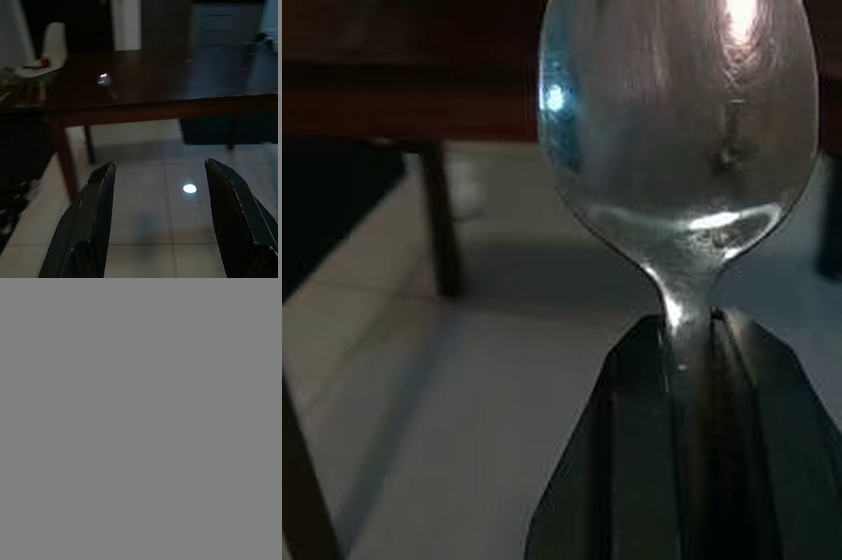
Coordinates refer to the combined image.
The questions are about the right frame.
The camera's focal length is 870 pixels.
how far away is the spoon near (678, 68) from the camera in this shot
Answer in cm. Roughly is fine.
Around 11 cm

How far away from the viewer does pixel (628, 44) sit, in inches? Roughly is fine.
Around 5 in

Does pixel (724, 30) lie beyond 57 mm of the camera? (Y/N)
Y

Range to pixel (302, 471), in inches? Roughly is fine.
Around 36 in

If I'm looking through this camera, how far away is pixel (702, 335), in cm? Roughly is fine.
Around 11 cm

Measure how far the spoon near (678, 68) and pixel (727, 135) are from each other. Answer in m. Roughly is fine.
Around 0.01 m

